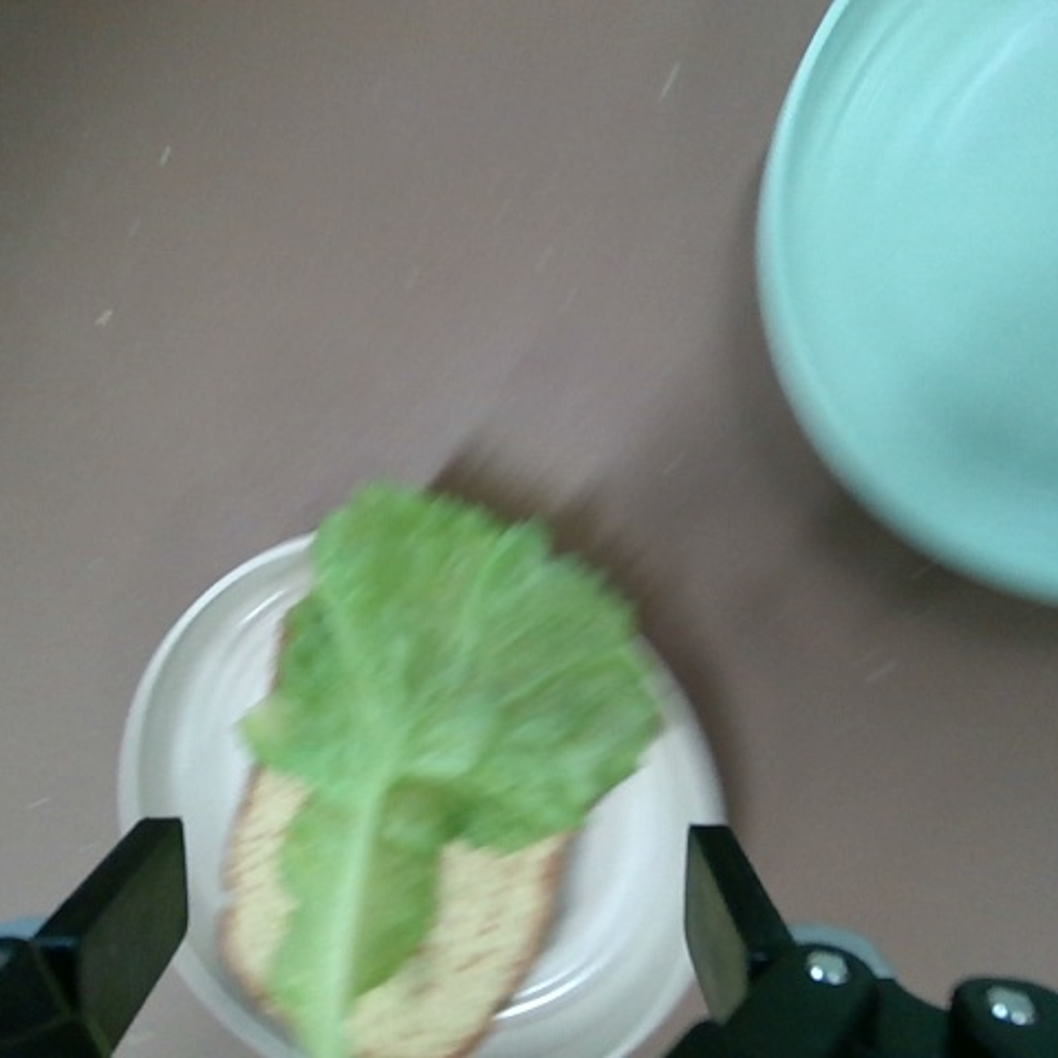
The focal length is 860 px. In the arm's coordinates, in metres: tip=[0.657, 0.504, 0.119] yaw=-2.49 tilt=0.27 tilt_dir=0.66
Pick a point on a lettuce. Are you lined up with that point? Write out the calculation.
Lettuce: pixel (455, 702)
Going straight down, the gripper lands at: (538, 706)
Gap right in the picture: about -0.023 m
Gap up in the picture: about 0.001 m
Picture right, in the arm's axes = (cos(yaw), sin(yaw)) = (cos(-2.49), sin(-2.49)) = (-0.795, -0.606)
Picture up, in the arm's axes = (-sin(yaw), cos(yaw)) = (0.606, -0.795)
Move = gap right * picture right + gap up * picture up = -0.023 * (-0.795, -0.606) + 0.001 * (0.606, -0.795) = (0.019, 0.013) m
New position = tip + move = (0.657, 0.504) + (0.019, 0.013) = (0.676, 0.517) m
Length of the move = sqrt(0.019^2 + 0.013^2) = 0.023 m
Lined up (within 0.02 m)? 0.023 >= 0.02, so no
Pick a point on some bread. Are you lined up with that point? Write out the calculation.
Bread: pixel (455, 970)
Going straight down, the gripper lands at: (538, 706)
Gap right in the picture: about -0.032 m
Gap up in the picture: about -0.096 m
Picture right, in the arm's axes = (cos(yaw), sin(yaw)) = (cos(-2.49), sin(-2.49)) = (-0.795, -0.606)
Picture up, in the arm's axes = (-sin(yaw), cos(yaw)) = (0.606, -0.795)
Move = gap right * picture right + gap up * picture up = -0.032 * (-0.795, -0.606) + (-0.096) * (0.606, -0.795) = (-0.033, 0.096) m
New position = tip + move = (0.657, 0.504) + (-0.033, 0.096) = (0.624, 0.600) m
Length of the move = sqrt((-0.033)^2 + 0.096^2) = 0.102 m
Lined up (within 0.02 m)? 0.102 >= 0.02, so no
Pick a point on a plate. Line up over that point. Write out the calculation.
Plate: pixel (655, 871)
Going straight down, the gripper lands at: (538, 706)
Gap right in the picture: about 0.031 m
Gap up in the picture: about -0.061 m
Picture right, in the arm's axes = (cos(yaw), sin(yaw)) = (cos(-2.49), sin(-2.49)) = (-0.795, -0.606)
Picture up, in the arm's axes = (-sin(yaw), cos(yaw)) = (0.606, -0.795)
Move = gap right * picture right + gap up * picture up = 0.031 * (-0.795, -0.606) + (-0.061) * (0.606, -0.795) = (-0.062, 0.030) m
New position = tip + move = (0.657, 0.504) + (-0.062, 0.030) = (0.595, 0.534) m
Length of the move = sqrt((-0.062)^2 + 0.030^2) = 0.069 m
Already lined up (within 0.02 m)? 0.069 >= 0.02, so no
